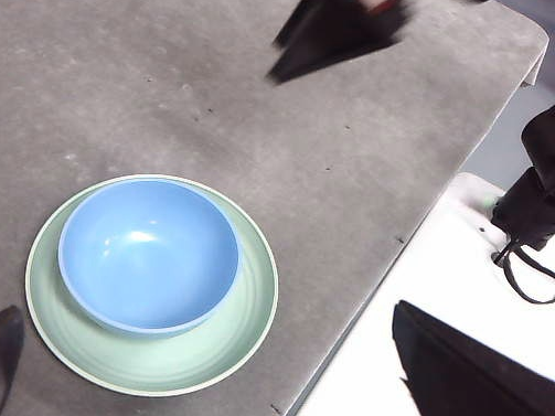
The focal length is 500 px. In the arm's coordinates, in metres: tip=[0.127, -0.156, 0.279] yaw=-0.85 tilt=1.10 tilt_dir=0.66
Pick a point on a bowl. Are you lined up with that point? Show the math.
Bowl: at (148, 252)
Going straight down, the gripper lands: below the image
Gap right in the image ≈ -0.024 m
Gap up in the image ≈ 0.198 m
Image right, in the arm's axes = (cos(yaw), sin(yaw)) = (cos(-0.85), sin(-0.85)) = (0.660, -0.751)
Image up, in the arm's axes = (-sin(yaw), cos(yaw)) = (0.751, 0.660)
Move = gap right × image right + gap up × image up = -0.024 × (0.660, -0.751) + 0.198 × (0.751, 0.660) = (0.133, 0.149) m
Goal = tip + move = (0.127, -0.156) + (0.133, 0.149) = (0.260, -0.007) m
Length of the move = √(0.133² + 0.149²) = 0.200 m
Lined up (within 0.02 m)? 0.200 ≥ 0.02, so no
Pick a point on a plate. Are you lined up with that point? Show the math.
Plate: at (252, 297)
Going straight down, the gripper lands: below the image
Gap right in the image ≈ 0.066 m
Gap up in the image ≈ 0.159 m
Image right, in the arm's axes = (cos(yaw), sin(yaw)) = (cos(-0.85), sin(-0.85)) = (0.660, -0.751)
Image up, in the arm's axes = (-sin(yaw), cos(yaw)) = (0.751, 0.660)
Move = gap right × image right + gap up × image up = 0.066 × (0.660, -0.751) + 0.159 × (0.751, 0.660) = (0.163, 0.055) m
Goal = tip + move = (0.127, -0.156) + (0.163, 0.055) = (0.290, -0.101) m
Length of the move = √(0.163² + 0.055²) = 0.172 m
Lined up (within 0.02 m)? 0.172 ≥ 0.02, so no
